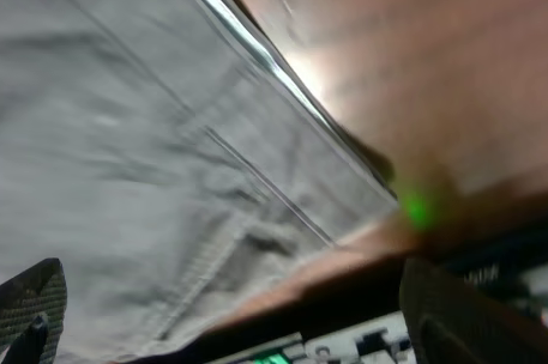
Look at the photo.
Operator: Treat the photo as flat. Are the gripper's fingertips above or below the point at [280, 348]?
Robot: above
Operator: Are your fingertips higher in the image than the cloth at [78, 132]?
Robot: no
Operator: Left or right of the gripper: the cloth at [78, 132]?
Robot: left
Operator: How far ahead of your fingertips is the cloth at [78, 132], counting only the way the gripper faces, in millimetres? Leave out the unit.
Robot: 89
